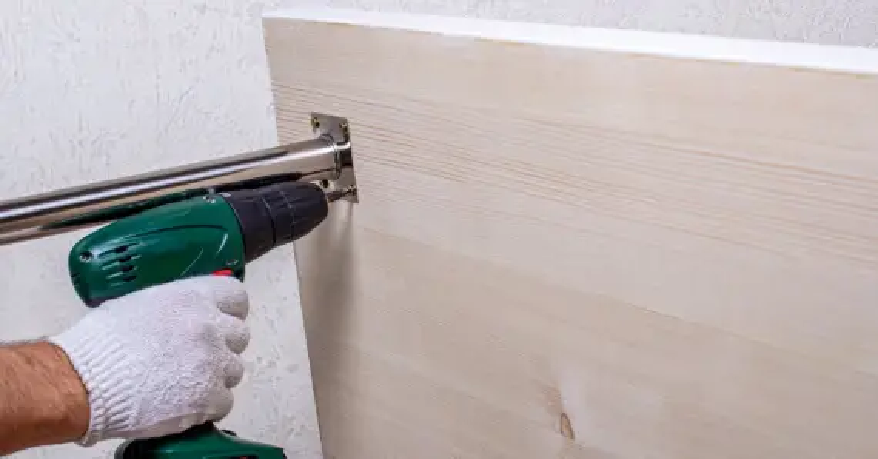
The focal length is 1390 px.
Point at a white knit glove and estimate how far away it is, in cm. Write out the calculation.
Location: (160, 358)
Edges: (88, 401), (247, 305)
Apparent size = √((247 − 88)² + (401 − 305)²) = 186 px
Physical size ≈ 11.7 cm
Depth = focal length × physical size / apparent size = 1390 × 11.7 / 186 = 87.4 cm
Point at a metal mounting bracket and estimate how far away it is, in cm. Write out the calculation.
Location: (344, 153)
Edges: (327, 114), (353, 202)
Apparent size = √((353 − 327)² + (202 − 114)²) = 92 px
Physical size ≈ 6.3 cm
Depth = focal length × physical size / apparent size = 1390 × 6.3 / 92 = 95.2 cm
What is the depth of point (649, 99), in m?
0.75
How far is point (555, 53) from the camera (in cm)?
79.0
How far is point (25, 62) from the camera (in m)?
1.14
